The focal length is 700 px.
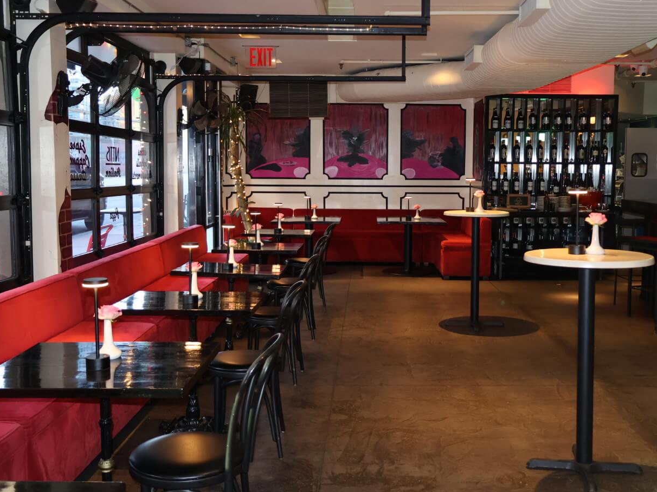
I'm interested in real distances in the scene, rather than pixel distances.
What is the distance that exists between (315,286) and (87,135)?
12.5 feet

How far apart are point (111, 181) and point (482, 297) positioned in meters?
4.36

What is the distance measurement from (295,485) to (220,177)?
26.6 ft

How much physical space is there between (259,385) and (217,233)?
27.6 ft

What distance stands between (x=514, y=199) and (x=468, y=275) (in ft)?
4.08

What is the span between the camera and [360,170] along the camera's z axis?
1152 cm

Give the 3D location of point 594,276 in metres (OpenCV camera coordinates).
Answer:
(1.29, 0.15, 3.33)

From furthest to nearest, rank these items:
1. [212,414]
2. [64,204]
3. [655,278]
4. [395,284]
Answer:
[395,284] → [655,278] → [64,204] → [212,414]

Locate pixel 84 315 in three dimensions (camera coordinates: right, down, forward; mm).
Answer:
(-1639, 467, 4831)

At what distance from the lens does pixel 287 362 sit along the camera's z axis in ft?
18.1

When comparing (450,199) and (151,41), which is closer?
(151,41)

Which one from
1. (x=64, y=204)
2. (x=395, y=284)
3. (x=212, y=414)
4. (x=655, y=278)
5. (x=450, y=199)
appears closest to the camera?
(x=212, y=414)

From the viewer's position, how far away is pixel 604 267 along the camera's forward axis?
320 centimetres

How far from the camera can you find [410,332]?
255 inches

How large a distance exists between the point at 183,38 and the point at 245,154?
168 inches

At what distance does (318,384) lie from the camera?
16.3 ft

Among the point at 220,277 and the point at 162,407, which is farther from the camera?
the point at 220,277

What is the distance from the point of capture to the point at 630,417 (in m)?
4.19

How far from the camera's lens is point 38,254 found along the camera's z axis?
16.4ft

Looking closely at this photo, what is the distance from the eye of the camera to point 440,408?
440cm

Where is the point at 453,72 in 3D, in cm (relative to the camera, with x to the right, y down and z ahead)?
(162, -226, 900)

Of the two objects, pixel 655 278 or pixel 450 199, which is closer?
pixel 655 278

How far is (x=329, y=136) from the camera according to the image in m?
11.5
